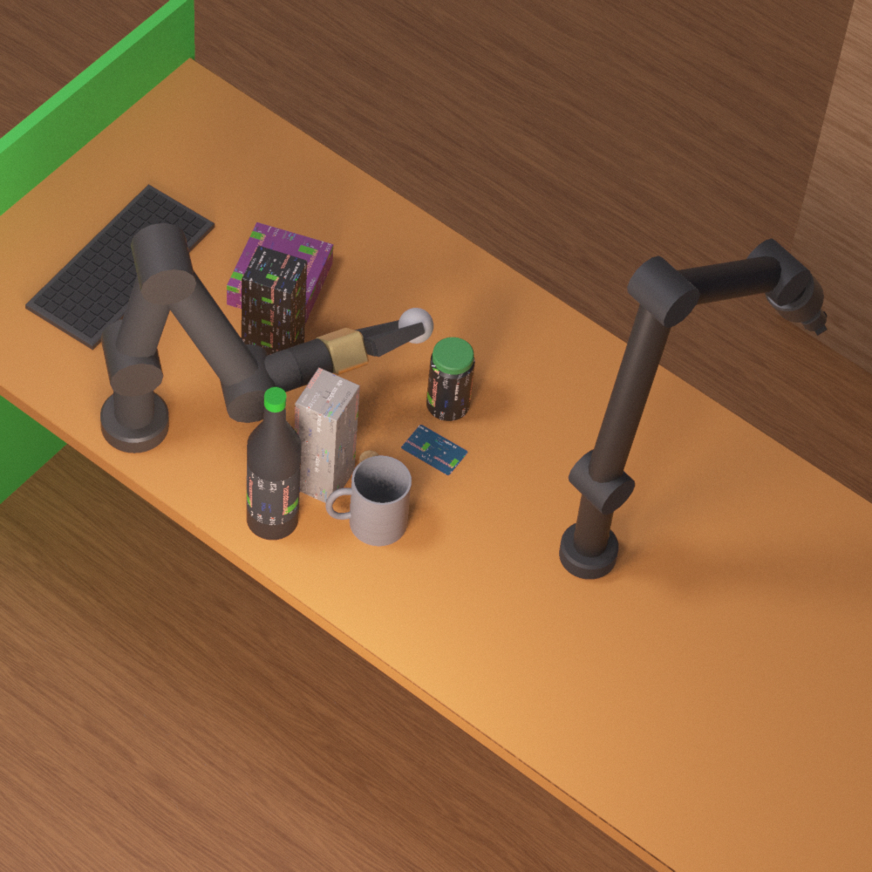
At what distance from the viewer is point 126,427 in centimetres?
421.4

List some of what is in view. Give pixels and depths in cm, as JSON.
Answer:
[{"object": "card", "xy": [434, 449], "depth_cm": 426.7}, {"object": "bottle", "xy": [273, 472], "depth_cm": 401.7}]

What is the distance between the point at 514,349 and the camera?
438.4 centimetres

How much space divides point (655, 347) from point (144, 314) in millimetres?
731

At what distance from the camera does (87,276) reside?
439.4cm

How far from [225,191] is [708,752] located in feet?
3.97

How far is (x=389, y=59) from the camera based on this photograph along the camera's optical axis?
5.69m

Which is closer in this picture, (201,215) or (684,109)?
(201,215)

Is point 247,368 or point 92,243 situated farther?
point 92,243

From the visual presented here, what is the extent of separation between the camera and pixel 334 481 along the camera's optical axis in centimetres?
415.3

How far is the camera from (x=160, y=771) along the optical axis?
186.96 inches

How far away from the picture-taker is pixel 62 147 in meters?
4.51

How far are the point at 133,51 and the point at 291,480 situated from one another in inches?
33.93

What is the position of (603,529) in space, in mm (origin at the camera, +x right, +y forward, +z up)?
(237, 4078, -132)

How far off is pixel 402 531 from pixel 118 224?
705mm

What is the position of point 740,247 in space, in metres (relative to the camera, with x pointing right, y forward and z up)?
(0.578, 5.469, 0.358)

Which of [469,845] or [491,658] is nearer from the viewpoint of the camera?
[491,658]

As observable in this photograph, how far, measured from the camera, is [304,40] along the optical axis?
18.730 feet
